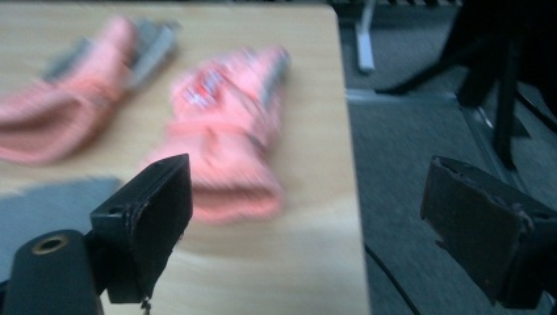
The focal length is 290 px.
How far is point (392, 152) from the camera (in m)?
1.05
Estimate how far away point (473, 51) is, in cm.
104.5
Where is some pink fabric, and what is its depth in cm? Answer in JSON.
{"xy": [54, 114], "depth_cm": 22.2}
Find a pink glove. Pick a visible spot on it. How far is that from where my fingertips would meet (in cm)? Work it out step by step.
Where the fingertips would meet: at (300, 173), depth ~ 11.2 cm
Pink glove: at (223, 129), depth ~ 19.2 cm
Forward = object depth - fingertip depth = 19.2 - 11.2 = 8.0 cm
Right of the fingertips ~ -4.5 cm
Down from the fingertips ~ -2.5 cm
Straight-line distance = sqrt(forward**2 + right**2 + down**2) = sqrt(8.0**2 + (-4.5)**2 + (-2.5)**2) = 9.5 cm
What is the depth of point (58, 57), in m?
0.36
